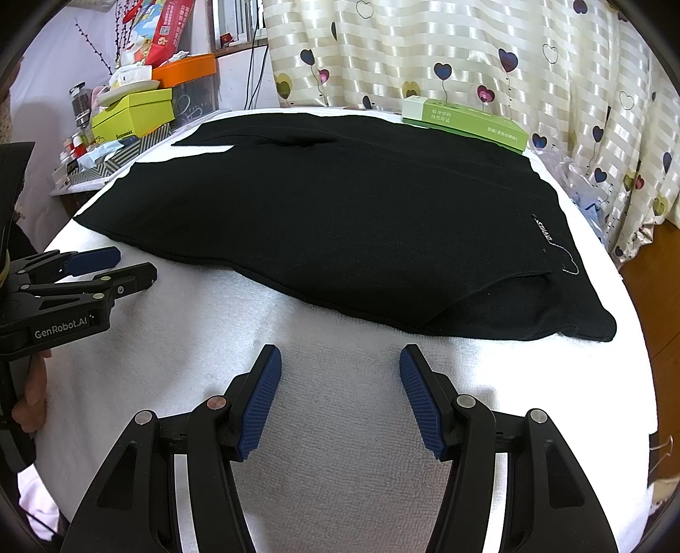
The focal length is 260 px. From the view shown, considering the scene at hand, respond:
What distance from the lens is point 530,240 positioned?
0.516 feet

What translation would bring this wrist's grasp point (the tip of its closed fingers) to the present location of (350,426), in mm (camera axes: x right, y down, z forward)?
(4, 25, -26)

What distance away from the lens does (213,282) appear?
0.157 m

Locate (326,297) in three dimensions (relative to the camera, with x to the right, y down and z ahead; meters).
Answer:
(-0.006, 0.006, 0.139)

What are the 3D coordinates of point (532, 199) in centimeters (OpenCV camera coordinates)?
(19.6, -8.7, 20.0)

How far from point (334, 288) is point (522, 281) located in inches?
4.58

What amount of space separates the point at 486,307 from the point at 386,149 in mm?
207

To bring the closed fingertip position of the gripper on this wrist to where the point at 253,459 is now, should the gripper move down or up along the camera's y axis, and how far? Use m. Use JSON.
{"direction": "down", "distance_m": 0.039}

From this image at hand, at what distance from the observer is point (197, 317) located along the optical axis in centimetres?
14.0

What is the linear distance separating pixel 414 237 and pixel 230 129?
37.9 centimetres

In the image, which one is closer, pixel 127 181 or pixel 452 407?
pixel 452 407

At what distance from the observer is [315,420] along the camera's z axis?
10.5cm

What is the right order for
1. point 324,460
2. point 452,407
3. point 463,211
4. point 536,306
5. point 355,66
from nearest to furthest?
1. point 452,407
2. point 324,460
3. point 536,306
4. point 463,211
5. point 355,66

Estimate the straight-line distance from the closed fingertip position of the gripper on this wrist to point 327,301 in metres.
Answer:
0.030

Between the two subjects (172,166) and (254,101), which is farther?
(254,101)

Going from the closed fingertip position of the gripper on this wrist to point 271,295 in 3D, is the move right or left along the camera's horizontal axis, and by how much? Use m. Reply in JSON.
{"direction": "left", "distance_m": 0.040}

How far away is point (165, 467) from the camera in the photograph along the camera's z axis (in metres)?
0.052

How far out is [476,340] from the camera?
0.414ft

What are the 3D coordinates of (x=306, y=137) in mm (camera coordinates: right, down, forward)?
(-37, -180, 280)

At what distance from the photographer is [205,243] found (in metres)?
0.169

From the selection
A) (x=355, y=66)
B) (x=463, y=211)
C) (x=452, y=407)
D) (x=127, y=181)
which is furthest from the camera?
(x=355, y=66)

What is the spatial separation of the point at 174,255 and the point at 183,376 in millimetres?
94

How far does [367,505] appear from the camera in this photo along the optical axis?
8.0 cm

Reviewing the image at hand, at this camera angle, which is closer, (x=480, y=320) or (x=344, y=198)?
(x=480, y=320)

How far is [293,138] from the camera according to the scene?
285 mm

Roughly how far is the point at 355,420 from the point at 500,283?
4.40 inches

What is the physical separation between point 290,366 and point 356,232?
3.66 inches
